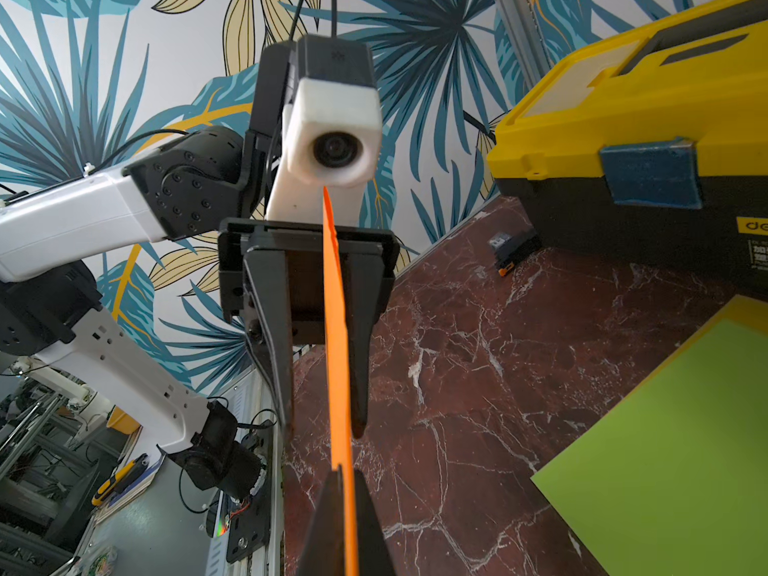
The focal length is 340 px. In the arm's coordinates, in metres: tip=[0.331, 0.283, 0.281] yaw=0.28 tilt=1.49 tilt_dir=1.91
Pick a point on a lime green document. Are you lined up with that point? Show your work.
Lime green document: at (691, 488)
Where the gripper would land, going straight down: below the picture
Gap right in the picture ~ 0.127 m
Gap up in the picture ~ 0.085 m
Picture right, in the arm's axes = (cos(yaw), sin(yaw)) = (cos(0.28), sin(0.28)) = (0.961, 0.276)
Picture up, in the arm's axes = (-sin(yaw), cos(yaw)) = (-0.276, 0.961)
Move = gap right * picture right + gap up * picture up = 0.127 * (0.961, 0.276) + 0.085 * (-0.276, 0.961) = (0.099, 0.117) m
Goal = tip + move = (0.331, 0.283) + (0.099, 0.117) = (0.430, 0.400) m
Distance to move = sqrt(0.099**2 + 0.117**2) = 0.153 m
Lined up (within 0.02 m)? 0.153 >= 0.02, so no
